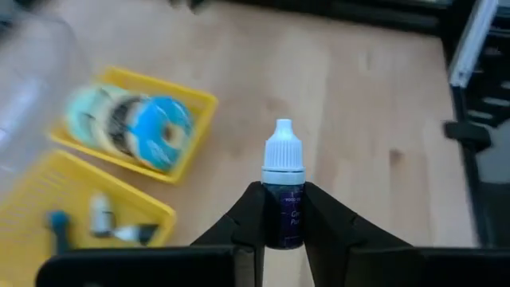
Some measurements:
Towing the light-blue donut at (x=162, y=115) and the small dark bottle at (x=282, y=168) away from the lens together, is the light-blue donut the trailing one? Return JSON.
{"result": "no"}
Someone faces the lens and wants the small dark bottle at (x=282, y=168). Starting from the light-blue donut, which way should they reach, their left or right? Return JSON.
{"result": "left"}
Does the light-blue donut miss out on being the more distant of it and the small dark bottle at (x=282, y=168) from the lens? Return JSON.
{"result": "no"}
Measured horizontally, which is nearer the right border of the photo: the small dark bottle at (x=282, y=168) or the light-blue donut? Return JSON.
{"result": "the small dark bottle"}
